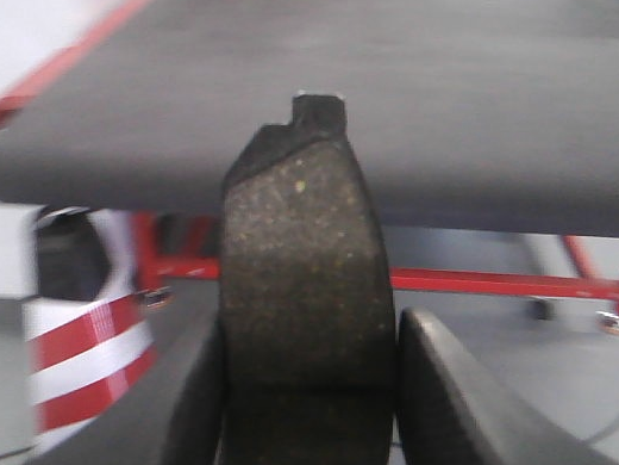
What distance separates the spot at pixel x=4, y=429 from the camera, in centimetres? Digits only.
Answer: 137.4
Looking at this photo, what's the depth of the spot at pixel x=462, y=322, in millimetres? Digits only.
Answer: 1696
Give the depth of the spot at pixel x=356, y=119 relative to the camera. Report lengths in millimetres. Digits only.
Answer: 805
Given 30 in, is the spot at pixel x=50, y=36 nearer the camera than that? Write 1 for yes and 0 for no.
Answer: 0
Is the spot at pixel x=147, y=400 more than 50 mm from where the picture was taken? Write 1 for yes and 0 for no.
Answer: 1
